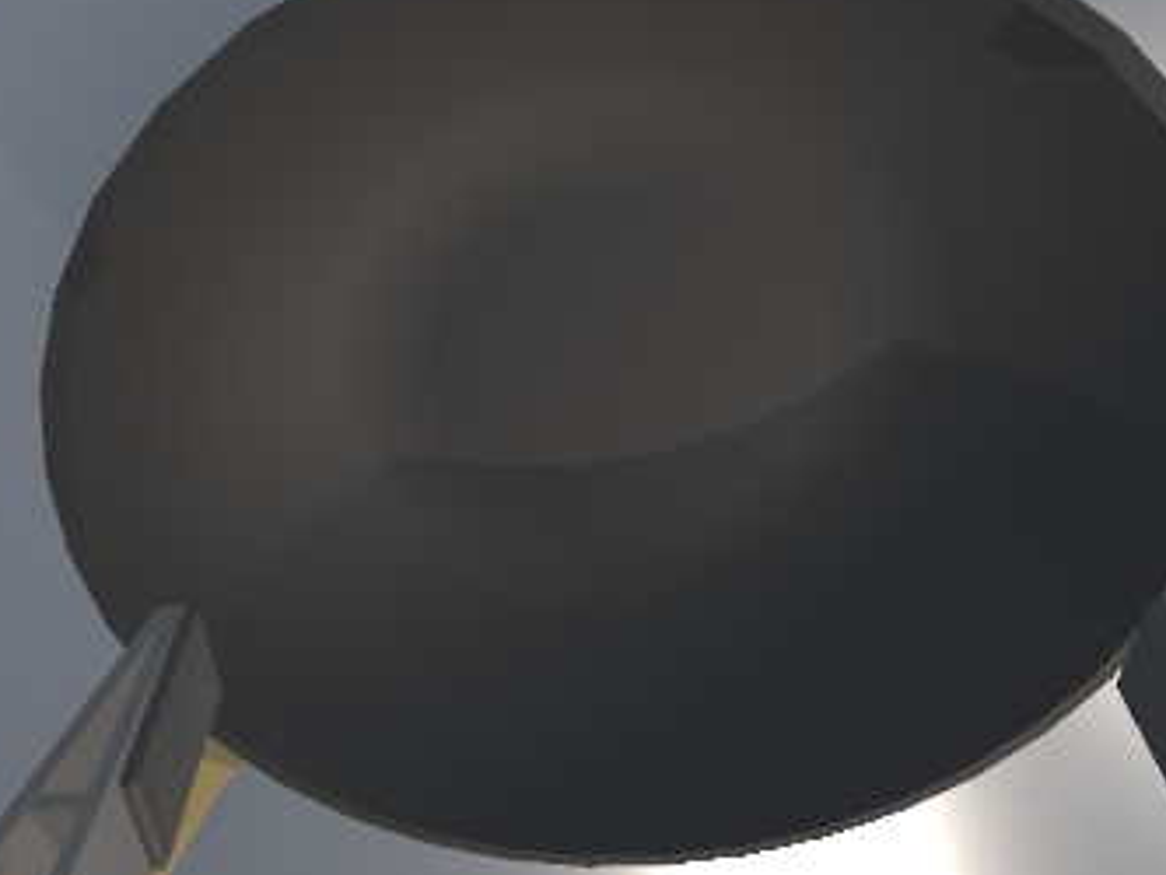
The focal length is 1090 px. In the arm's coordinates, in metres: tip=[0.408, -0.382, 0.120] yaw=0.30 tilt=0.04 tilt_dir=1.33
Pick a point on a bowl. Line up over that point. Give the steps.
Bowl: at (656, 372)
Where the gripper would land: (629, 362)
Gap right in the picture ≈ 0.005 m
Gap up in the picture ≈ -0.001 m
Picture right, in the arm's axes = (cos(yaw), sin(yaw)) = (cos(0.30), sin(0.30)) = (0.955, 0.296)
Picture up, in the arm's axes = (-sin(yaw), cos(yaw)) = (-0.296, 0.955)
Move = gap right × picture right + gap up × picture up = 0.005 × (0.955, 0.296) + (-0.001) × (-0.296, 0.955) = (0.005, 0.001) m
New position = tip + move = (0.408, -0.382) + (0.005, 0.001) = (0.413, -0.381) m
Length of the move = √(0.005² + 0.001²) = 0.005 m
Lined up before the move (within 0.02 m)? 0.005 < 0.02, so yes
